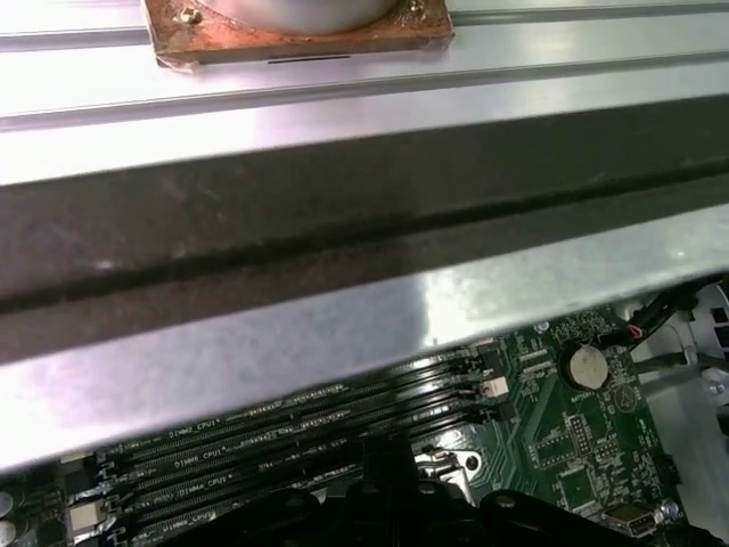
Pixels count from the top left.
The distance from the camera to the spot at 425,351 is 3.6 centimetres.
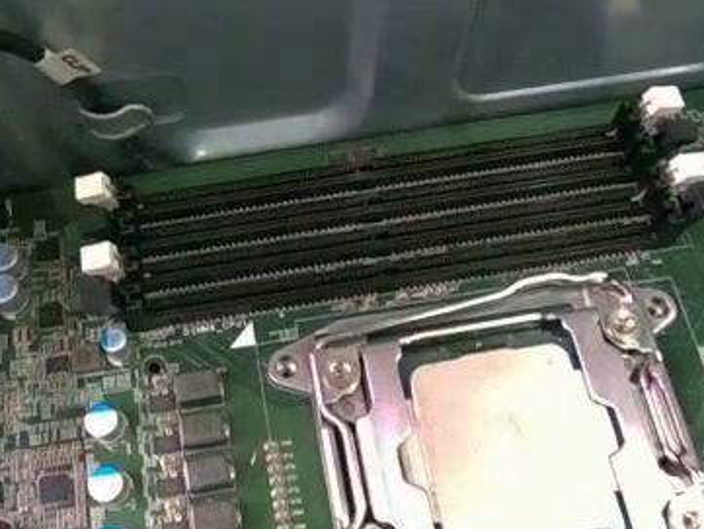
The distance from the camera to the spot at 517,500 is 17.1 centimetres.
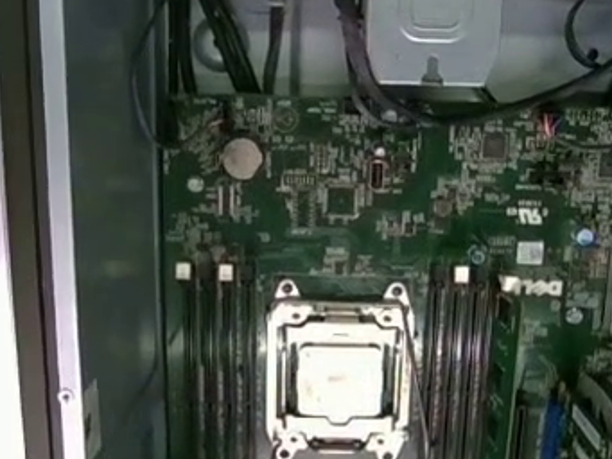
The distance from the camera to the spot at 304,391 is 37.0 centimetres.
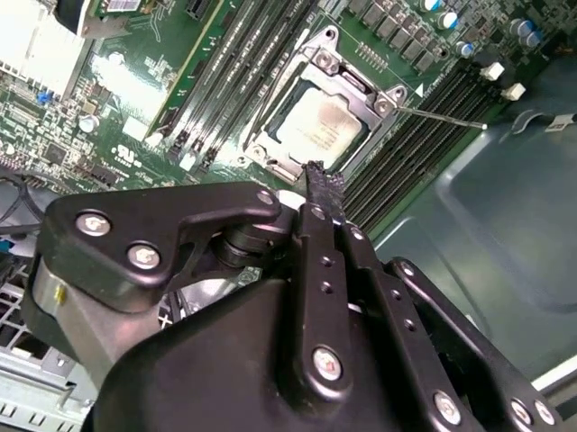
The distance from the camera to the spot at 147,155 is 23.7 centimetres.
